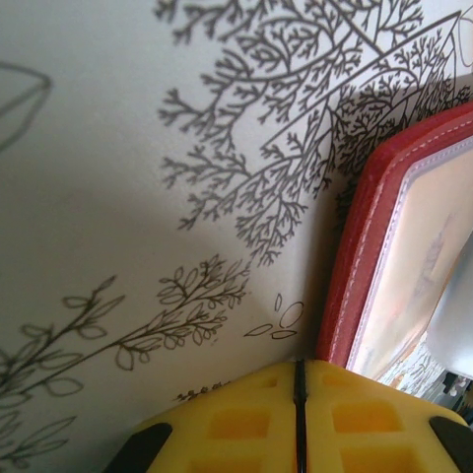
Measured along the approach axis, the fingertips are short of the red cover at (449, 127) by 0.7 centimetres.
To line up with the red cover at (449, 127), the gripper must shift right.
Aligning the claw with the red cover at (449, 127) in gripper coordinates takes 2.9 centimetres to the right and 5.9 centimetres up.
